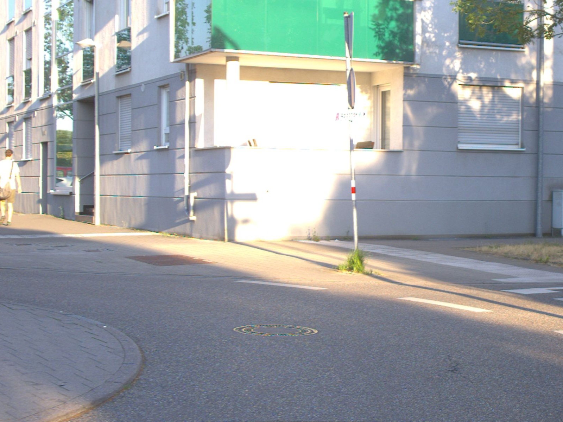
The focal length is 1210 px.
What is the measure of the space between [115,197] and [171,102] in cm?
466

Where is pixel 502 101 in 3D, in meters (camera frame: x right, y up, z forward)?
(4.68, 2.30, 25.47)

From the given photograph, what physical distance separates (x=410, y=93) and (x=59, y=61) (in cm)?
1593

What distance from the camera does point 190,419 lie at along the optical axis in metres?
7.74

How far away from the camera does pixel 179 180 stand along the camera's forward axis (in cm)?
2556

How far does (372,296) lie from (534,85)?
1155cm

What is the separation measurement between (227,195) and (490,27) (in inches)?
232

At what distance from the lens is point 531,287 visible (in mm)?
16826

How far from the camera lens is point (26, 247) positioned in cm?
2363

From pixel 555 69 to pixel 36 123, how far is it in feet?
62.9

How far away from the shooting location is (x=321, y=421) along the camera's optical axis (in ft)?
25.4

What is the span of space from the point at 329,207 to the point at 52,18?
16.6 metres

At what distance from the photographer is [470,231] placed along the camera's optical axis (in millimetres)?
24986

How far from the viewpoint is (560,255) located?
2089cm

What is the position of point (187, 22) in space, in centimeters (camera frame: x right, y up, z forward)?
(-183, 366, 2354)

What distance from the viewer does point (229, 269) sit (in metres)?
18.9

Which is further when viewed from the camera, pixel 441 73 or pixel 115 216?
pixel 115 216

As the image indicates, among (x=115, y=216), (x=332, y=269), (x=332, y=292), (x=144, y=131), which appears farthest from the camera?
(x=115, y=216)

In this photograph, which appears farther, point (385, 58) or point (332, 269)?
point (385, 58)

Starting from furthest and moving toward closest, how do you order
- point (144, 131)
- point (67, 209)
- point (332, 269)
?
point (67, 209)
point (144, 131)
point (332, 269)

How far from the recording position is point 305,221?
23235 mm

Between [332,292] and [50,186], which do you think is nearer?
[332,292]

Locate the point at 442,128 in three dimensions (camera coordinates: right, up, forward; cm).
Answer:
(329, 167, 2466)
